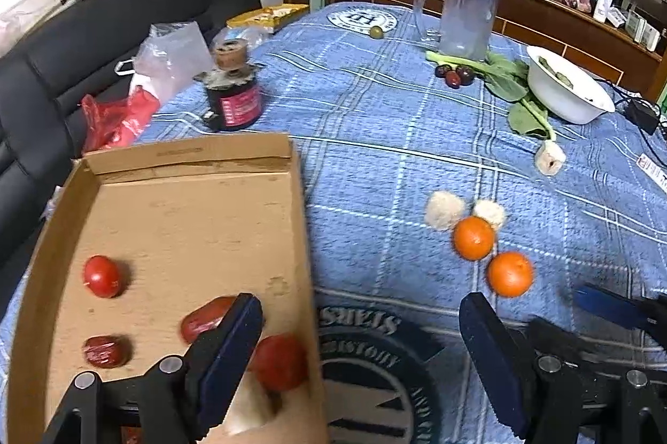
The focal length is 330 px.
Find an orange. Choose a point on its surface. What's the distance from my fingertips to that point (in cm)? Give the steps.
Where the fingertips would meet: at (360, 296), depth ≈ 13.1 cm
Orange: at (472, 232), depth ≈ 22.5 cm
Ahead = object depth - fingertip depth = 22.5 - 13.1 = 9.4 cm
Right of the fingertips ≈ 8.0 cm
Down from the fingertips ≈ -1.9 cm
Straight-line distance = √(ahead² + right² + down²) = √(9.4² + 8.0² + (-1.9)²) = 12.5 cm
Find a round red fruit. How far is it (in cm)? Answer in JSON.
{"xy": [101, 276], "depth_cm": 16.6}
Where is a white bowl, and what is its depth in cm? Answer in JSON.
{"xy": [579, 105], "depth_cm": 33.3}
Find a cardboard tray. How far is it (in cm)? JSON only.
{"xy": [205, 218], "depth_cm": 23.7}
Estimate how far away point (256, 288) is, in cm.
20.8
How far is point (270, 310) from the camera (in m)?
0.199
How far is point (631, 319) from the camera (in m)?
0.147
